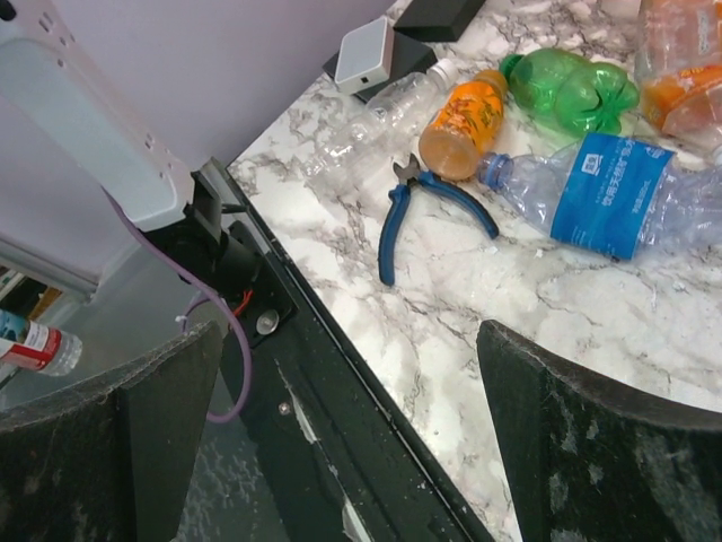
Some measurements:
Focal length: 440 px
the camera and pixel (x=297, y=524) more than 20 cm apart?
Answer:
yes
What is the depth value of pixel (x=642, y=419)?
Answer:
7 cm
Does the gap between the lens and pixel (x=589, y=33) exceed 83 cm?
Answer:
no
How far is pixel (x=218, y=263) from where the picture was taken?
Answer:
47 cm
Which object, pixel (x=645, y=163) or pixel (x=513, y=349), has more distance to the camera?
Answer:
pixel (x=645, y=163)
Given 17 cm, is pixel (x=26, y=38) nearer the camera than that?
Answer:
no
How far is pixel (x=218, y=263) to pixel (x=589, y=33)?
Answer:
46 cm
